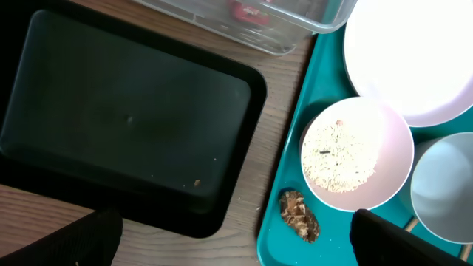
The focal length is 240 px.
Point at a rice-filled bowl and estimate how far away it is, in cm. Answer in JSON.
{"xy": [355, 154], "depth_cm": 27.4}
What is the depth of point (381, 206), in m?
0.303
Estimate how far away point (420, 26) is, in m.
0.278
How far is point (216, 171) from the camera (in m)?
0.283
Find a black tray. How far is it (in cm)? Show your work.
Pixel: (126, 126)
Edge pixels: (88, 207), (138, 28)
Size in the image = √((138 − 88)² + (207 − 28)²) = 186 px
Actual size ≈ 20.2 cm
Depth = focal length × actual size / size in the image = 240 × 20.2 / 186 = 26.1 cm
